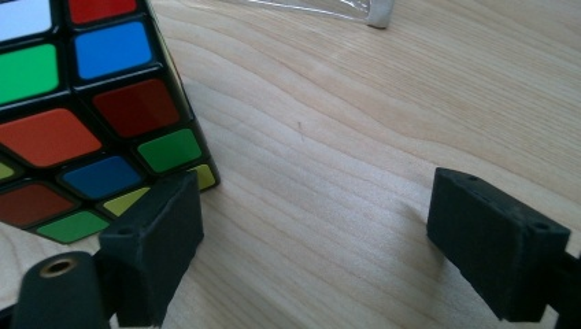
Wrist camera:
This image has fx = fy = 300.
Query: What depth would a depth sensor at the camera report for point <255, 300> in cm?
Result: About 9.2 cm.
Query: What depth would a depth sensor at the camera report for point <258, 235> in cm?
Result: About 10.3 cm.
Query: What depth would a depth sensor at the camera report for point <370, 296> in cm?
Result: About 9.3 cm.
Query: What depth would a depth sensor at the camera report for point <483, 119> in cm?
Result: About 12.6 cm.
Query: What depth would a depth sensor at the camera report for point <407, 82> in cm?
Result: About 13.6 cm.
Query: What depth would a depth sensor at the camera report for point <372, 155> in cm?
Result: About 11.8 cm.
